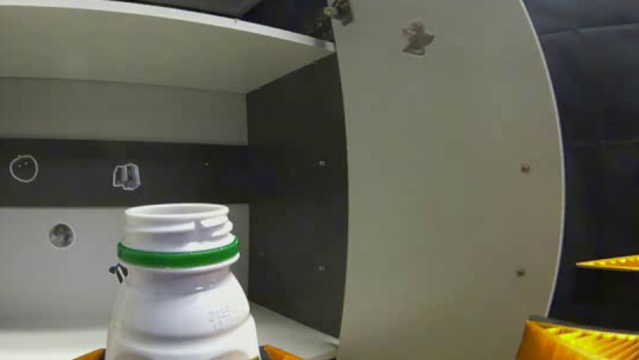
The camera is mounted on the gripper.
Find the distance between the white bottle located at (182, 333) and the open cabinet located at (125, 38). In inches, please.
I'd say 16.6 inches.
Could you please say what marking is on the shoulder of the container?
Small printed digits
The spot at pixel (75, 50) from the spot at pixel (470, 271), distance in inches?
It comes to 21.3 inches.
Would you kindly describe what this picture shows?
A white plastic bottle with a green ring around its neck is in front of an open cabinet with pale shelves, dark panels and a few small stickers.
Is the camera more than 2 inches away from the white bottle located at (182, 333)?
yep
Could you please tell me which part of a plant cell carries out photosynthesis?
Photosynthesis takes place in the chloroplasts.
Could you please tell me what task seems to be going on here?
Handling a bottle at a cabinet
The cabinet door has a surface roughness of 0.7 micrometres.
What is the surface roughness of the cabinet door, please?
The surface roughness of the cabinet door is 0.7 micrometres.
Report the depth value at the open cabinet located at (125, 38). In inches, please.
Roughly 14.9 inches.
